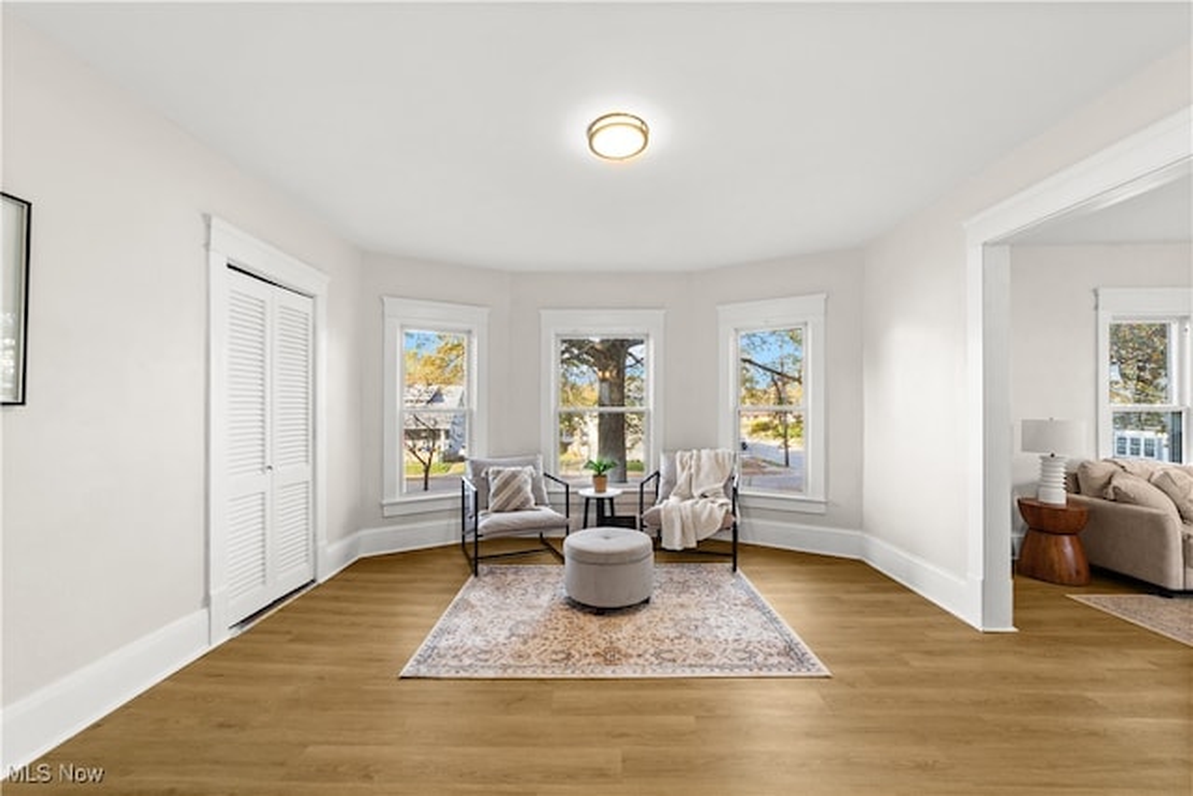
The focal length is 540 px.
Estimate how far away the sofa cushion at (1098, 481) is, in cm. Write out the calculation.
Endpoints: (1076, 471), (1120, 471)
Physical size ≈ 33.3 cm
Size in the image = 1120 - 1076 = 44 px
Depth = focal length * physical size / size in the image = 540 * 33.3 / 44 = 408.7 cm
